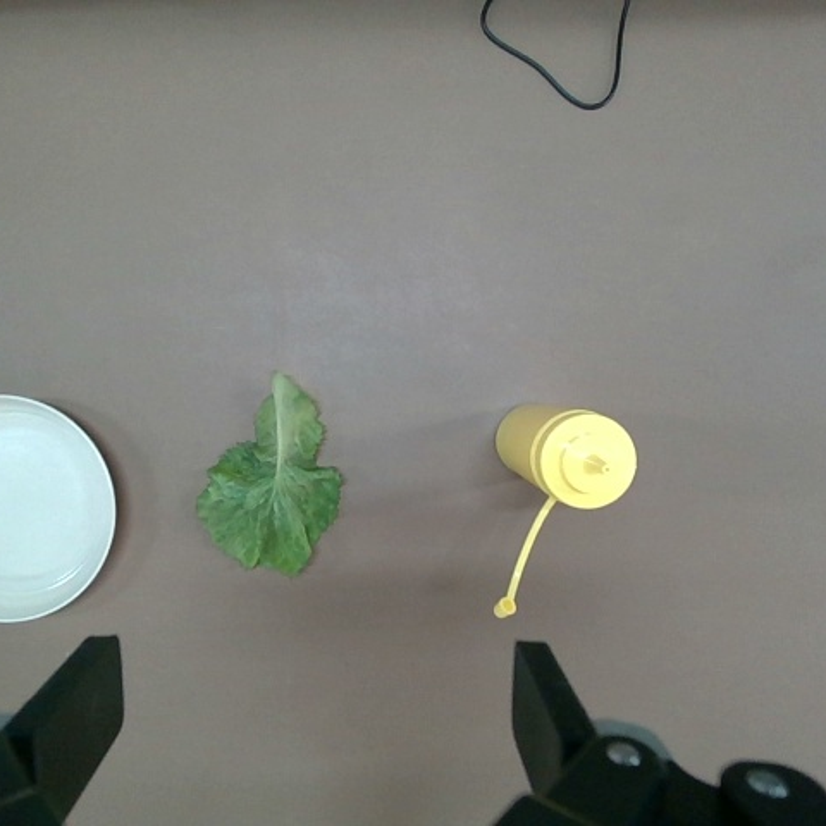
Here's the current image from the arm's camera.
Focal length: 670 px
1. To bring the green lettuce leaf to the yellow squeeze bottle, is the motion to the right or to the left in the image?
right
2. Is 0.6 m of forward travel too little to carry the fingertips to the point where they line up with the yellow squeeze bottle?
nope
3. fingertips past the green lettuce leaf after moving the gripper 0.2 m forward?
nope
